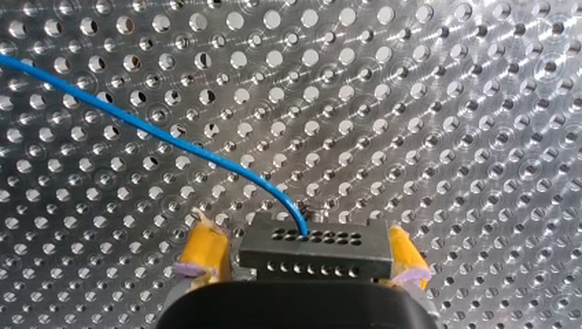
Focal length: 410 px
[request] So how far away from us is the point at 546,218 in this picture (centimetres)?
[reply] 27.3 centimetres
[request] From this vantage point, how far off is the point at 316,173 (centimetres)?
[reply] 26.4 centimetres
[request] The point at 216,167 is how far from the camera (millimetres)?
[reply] 265 millimetres
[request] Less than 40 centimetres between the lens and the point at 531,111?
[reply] yes
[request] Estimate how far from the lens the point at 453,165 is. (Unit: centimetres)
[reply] 26.0 centimetres
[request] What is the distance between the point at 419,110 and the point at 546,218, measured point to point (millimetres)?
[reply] 116 millimetres
